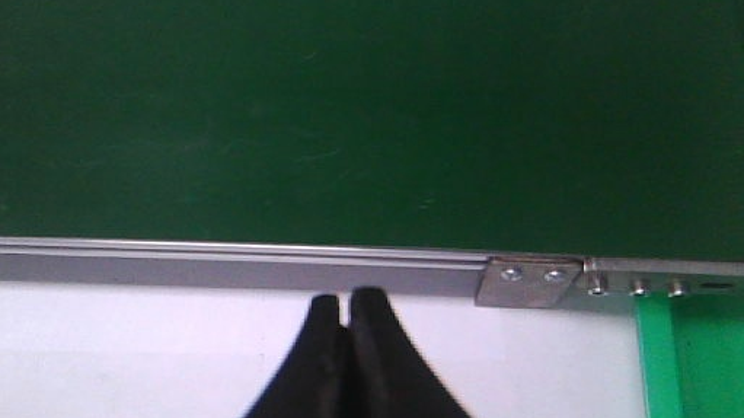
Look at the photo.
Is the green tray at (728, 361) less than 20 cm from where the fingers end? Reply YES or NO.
NO
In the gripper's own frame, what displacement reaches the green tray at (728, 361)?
right: 16.0 cm, down: 12.1 cm and forward: 16.0 cm
